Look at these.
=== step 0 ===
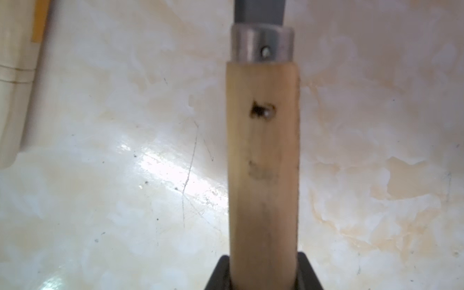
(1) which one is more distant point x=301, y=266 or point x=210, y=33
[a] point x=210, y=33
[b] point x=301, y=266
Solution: [a] point x=210, y=33
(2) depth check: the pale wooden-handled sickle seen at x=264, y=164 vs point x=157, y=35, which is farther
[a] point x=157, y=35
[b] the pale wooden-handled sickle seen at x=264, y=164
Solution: [a] point x=157, y=35
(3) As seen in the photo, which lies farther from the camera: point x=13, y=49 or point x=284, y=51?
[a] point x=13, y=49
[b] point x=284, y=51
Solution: [a] point x=13, y=49
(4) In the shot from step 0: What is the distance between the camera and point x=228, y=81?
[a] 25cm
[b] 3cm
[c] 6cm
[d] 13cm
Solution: [c] 6cm
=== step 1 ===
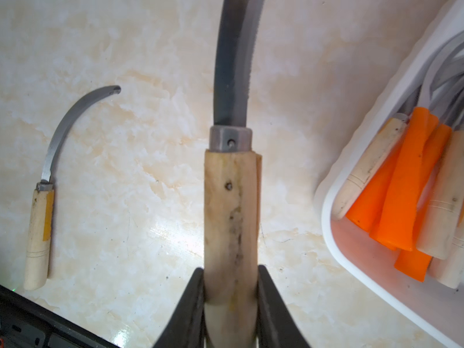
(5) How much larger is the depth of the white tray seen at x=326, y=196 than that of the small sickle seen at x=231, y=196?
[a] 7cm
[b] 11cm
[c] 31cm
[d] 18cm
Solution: [b] 11cm
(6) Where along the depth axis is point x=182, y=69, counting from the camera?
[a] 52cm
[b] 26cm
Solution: [b] 26cm
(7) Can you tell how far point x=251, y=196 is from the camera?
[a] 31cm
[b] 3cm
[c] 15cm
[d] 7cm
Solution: [d] 7cm
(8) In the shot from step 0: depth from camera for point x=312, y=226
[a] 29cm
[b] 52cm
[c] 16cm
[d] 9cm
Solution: [c] 16cm
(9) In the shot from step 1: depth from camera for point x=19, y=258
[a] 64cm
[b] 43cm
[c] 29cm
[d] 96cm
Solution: [c] 29cm
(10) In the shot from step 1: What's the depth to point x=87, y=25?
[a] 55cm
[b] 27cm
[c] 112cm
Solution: [b] 27cm
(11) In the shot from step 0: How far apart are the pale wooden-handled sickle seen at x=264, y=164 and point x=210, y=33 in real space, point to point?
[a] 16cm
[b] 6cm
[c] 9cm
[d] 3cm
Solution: [c] 9cm
